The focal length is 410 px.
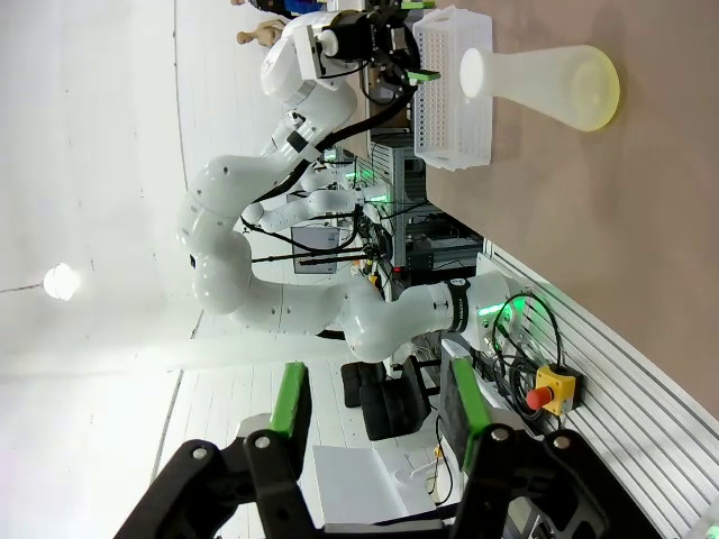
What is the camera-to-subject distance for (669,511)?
0.41 meters

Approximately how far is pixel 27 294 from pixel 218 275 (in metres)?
5.26

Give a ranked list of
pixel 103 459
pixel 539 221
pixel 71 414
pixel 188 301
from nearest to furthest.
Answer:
pixel 539 221 → pixel 103 459 → pixel 71 414 → pixel 188 301

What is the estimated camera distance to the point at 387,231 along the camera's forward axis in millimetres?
2039

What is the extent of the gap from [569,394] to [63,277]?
3.77 meters

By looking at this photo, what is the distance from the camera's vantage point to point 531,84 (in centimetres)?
50.0

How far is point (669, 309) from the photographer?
32.8 centimetres

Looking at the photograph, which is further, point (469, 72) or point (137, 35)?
point (137, 35)

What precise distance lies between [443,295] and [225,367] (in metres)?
3.15

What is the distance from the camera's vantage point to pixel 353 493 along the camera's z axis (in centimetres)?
116.0

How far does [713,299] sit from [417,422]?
247.4cm

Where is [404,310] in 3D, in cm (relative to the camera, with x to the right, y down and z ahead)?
(9.1, 7.3, 85.2)

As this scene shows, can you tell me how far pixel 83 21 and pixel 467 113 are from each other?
439.0cm

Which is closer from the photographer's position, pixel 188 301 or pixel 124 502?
pixel 124 502

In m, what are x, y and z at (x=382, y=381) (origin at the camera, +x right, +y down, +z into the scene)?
(0.150, 0.769, 2.903)

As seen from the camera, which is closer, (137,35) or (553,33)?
(553,33)

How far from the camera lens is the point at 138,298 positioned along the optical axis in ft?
13.97

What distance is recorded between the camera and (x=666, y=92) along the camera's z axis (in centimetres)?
28.6

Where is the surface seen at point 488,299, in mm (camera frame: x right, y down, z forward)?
(284, 52, 886)

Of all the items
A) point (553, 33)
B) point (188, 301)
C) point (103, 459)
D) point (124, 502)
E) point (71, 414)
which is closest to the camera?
point (553, 33)

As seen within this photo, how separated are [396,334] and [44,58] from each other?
4.59m

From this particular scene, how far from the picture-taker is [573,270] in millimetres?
487

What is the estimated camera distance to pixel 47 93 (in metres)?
3.02
